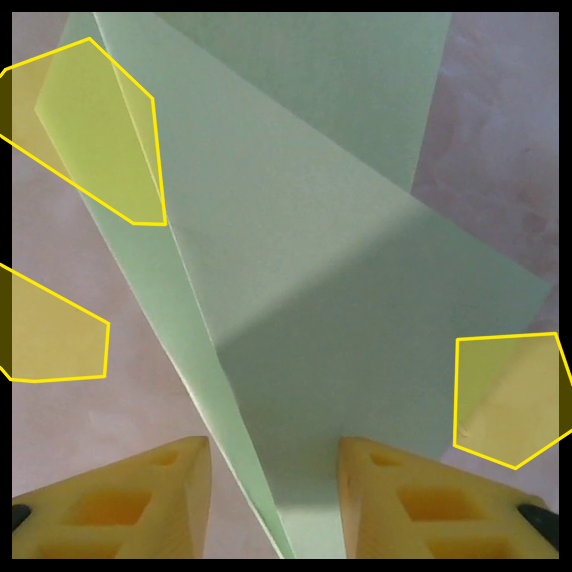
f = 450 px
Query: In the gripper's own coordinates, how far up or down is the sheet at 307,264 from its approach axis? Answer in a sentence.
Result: Nudge it 36 millimeters up.
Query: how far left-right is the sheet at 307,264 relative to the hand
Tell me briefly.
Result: About 7 millimeters right, I think.
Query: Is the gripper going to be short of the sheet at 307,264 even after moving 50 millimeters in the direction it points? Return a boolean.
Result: False
